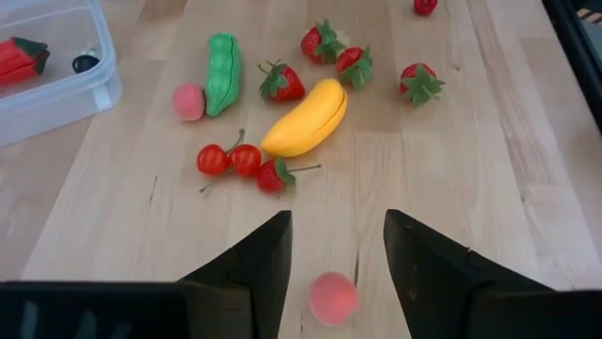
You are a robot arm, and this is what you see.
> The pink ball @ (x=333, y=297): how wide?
30 millimeters
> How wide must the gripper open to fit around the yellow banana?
34 millimeters
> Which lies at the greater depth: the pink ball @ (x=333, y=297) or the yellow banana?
The yellow banana
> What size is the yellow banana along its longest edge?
82 millimeters
